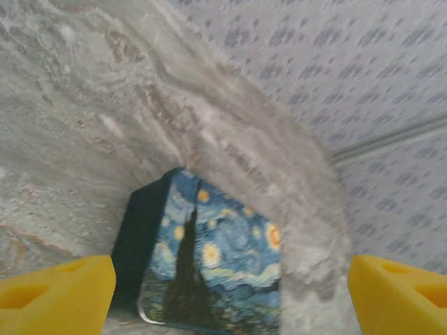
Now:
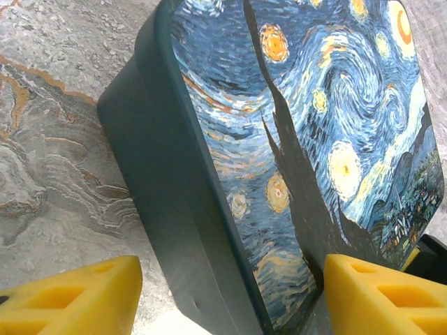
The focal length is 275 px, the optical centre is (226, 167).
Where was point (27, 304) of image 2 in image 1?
on the gripper
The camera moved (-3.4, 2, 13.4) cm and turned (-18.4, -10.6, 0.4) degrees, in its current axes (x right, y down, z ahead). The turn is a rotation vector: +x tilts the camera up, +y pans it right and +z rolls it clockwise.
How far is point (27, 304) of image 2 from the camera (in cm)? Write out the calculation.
Match in image 1: it moves with the camera, so can't triangulate
Depth ~ 6.2 cm
